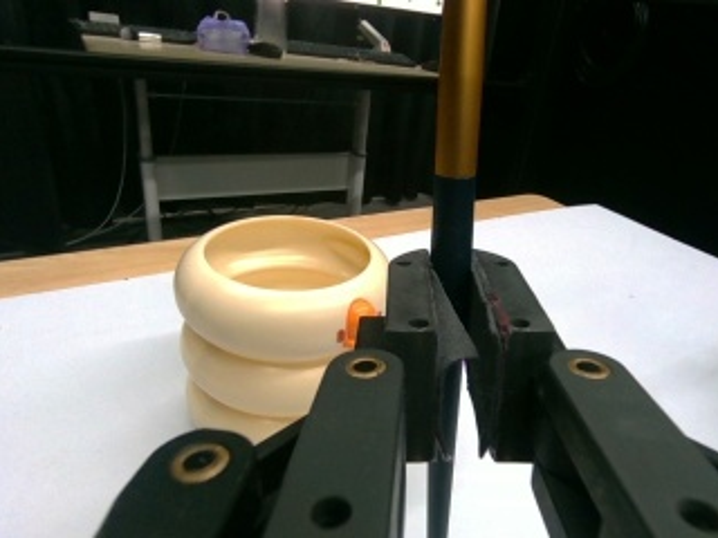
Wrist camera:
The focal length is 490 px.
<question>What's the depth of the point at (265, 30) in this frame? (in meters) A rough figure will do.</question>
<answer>1.3m</answer>
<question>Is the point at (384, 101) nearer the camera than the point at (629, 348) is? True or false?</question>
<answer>false</answer>
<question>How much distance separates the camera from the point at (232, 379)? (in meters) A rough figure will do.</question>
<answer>0.2m</answer>
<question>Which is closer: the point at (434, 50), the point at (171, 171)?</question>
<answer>the point at (171, 171)</answer>
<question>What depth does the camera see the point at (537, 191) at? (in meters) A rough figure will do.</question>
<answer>1.6m</answer>
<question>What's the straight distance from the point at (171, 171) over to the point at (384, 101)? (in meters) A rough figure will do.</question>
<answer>1.0m</answer>
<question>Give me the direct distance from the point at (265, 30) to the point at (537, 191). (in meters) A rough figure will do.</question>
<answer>1.0m</answer>
